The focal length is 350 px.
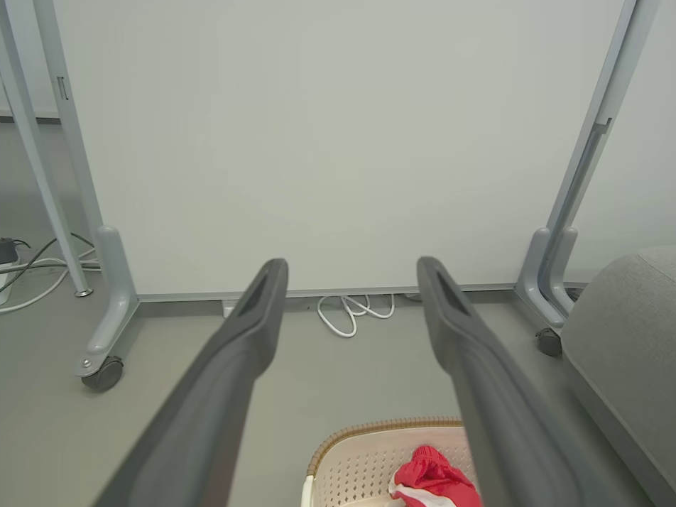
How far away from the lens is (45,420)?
0.609 m

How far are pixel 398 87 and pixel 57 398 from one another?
2.734ft

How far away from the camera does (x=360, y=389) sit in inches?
26.90

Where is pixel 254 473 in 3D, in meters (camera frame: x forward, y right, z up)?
(0.545, -0.127, -0.337)

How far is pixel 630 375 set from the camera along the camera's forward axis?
18.74 inches

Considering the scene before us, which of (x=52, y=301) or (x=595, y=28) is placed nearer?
(x=595, y=28)

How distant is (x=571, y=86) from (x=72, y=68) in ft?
2.923

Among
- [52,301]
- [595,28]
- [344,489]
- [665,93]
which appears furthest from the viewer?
[52,301]

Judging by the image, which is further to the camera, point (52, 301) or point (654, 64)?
point (52, 301)

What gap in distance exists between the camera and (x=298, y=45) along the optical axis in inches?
22.33

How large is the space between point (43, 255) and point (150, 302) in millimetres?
509

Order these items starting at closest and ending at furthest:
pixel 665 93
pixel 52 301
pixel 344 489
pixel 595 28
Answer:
pixel 344 489
pixel 595 28
pixel 665 93
pixel 52 301

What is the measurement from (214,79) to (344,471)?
0.630 metres

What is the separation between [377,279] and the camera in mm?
828

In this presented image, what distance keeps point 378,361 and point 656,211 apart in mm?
798

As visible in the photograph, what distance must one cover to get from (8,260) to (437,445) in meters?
1.168

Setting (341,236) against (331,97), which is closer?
(331,97)

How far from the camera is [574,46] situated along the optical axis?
59.7cm

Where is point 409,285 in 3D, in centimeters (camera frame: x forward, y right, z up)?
(84.4, 17.6, -7.7)

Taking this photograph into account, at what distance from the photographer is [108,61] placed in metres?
0.556

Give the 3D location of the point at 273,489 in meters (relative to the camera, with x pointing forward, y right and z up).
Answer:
(0.526, -0.096, -0.351)

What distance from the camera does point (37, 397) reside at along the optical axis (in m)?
0.645

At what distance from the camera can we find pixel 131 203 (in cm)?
68.0
